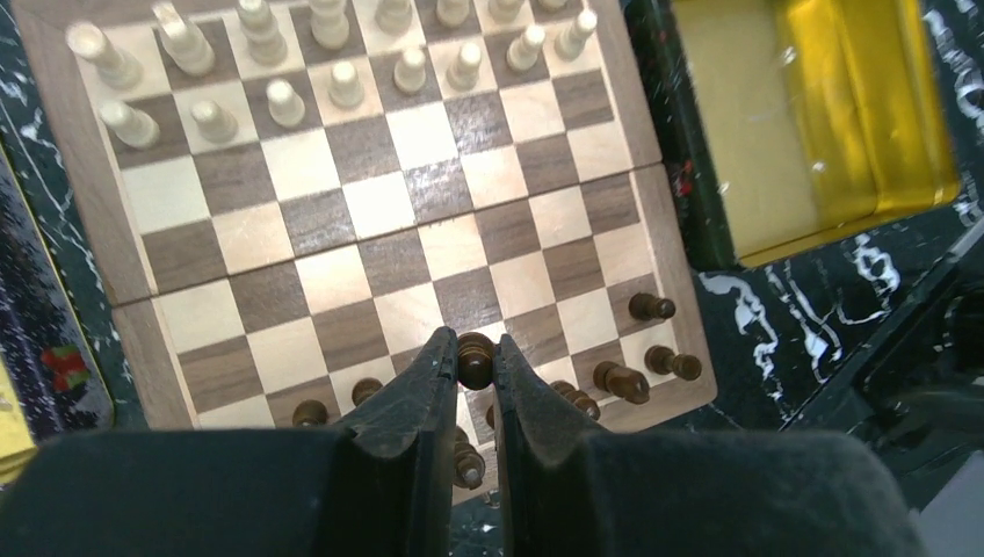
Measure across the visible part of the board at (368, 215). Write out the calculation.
Physical size ≈ 29.4 cm
Endpoints: (82, 215), (674, 215)
Size in the image = 674 - 82 = 592 px
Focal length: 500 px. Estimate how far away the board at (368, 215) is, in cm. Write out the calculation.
Distance = focal length × physical size / size in the image = 500 × 29.4 / 592 = 24.8 cm
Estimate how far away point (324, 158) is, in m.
0.243
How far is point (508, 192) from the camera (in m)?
0.264
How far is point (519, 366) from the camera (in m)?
0.112
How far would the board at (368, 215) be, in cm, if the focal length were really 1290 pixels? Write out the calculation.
Distance = focal length × physical size / size in the image = 1290 × 29.4 / 592 = 64.1 cm
